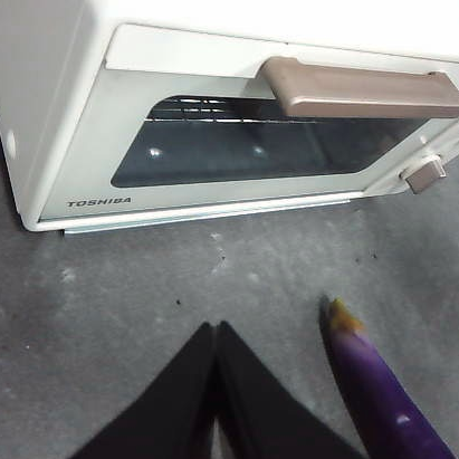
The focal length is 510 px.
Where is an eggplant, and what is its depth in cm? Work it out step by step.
Pixel: (386, 392)
Edge pixels: (351, 418), (400, 384)
Size in the image = sqrt((400 - 351)^2 + (418 - 384)^2) = 60 px
Actual size ≈ 4.5 cm
Distance = focal length * actual size / size in the image = 510 * 4.5 / 60 = 38.2 cm
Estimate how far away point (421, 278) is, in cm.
50.2
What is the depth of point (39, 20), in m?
0.233
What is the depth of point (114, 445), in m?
0.074
